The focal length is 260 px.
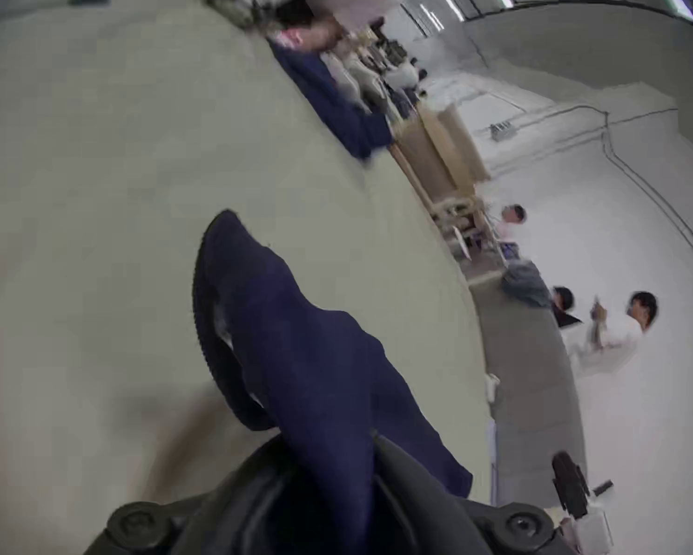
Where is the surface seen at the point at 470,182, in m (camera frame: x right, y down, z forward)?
(0.640, -0.501, 1.236)

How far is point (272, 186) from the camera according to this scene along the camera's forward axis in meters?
0.27

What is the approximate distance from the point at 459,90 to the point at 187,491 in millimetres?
7899

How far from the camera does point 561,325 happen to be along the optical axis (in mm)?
1407

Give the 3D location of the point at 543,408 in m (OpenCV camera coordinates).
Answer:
(0.784, 0.482, 0.763)

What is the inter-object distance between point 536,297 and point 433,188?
0.79 m

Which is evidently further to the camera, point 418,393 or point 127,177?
point 418,393

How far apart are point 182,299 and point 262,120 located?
26.5 centimetres

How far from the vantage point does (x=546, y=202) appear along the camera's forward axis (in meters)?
2.84

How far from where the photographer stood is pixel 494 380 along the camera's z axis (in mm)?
944

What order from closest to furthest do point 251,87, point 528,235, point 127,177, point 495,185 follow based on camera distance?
point 127,177, point 251,87, point 528,235, point 495,185

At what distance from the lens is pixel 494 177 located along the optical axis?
3.28 meters

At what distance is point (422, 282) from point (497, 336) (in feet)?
2.54

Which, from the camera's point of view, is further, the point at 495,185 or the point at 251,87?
the point at 495,185

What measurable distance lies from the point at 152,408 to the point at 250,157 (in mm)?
248

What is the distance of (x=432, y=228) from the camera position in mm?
988

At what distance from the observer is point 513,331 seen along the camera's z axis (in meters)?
1.05

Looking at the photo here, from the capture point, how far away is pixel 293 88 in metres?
0.43

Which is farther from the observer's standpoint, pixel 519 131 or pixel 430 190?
pixel 519 131

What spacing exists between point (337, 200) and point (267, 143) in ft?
0.42

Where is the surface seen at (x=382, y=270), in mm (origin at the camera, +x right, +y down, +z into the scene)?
(57, -12, 416)

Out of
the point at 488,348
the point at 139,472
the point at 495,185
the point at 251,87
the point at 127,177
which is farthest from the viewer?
the point at 495,185

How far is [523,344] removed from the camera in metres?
0.98
